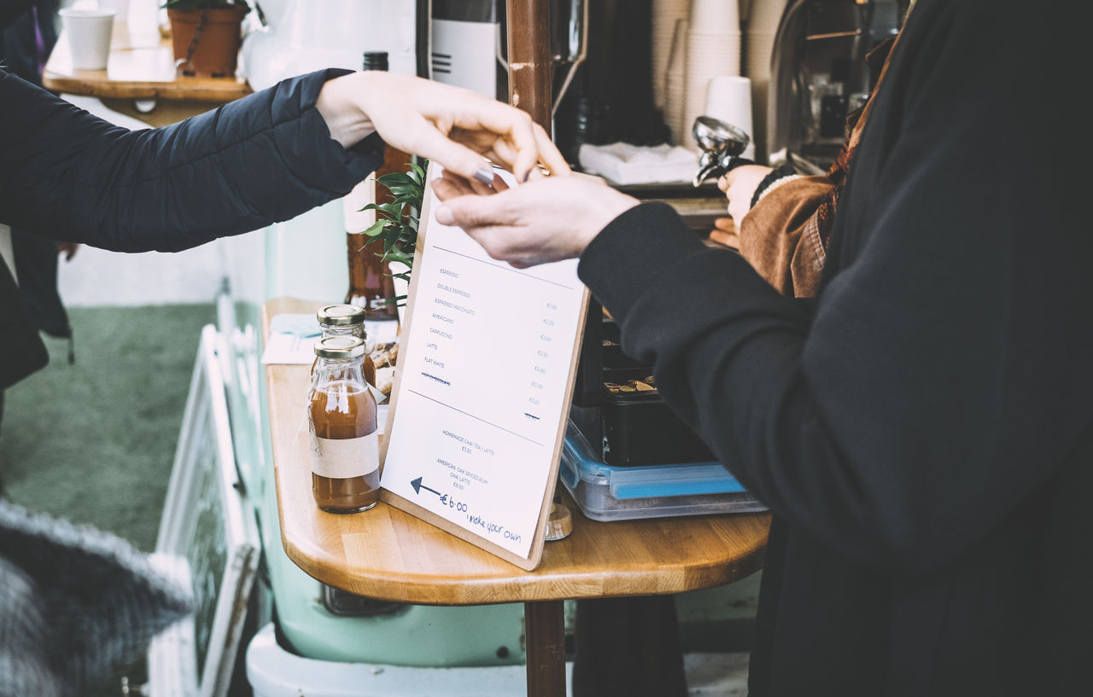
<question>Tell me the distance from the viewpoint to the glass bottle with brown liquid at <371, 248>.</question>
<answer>Close to 164.8 centimetres.</answer>
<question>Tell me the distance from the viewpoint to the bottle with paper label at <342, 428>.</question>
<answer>Close to 122.9 centimetres.</answer>
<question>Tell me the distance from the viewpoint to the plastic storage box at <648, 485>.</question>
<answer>Close to 123.9 centimetres.</answer>
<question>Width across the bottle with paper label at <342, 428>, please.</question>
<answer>I'd put it at 5.5 centimetres.</answer>
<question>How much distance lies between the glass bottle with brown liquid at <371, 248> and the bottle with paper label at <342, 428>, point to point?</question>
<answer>That's roughly 45.4 centimetres.</answer>
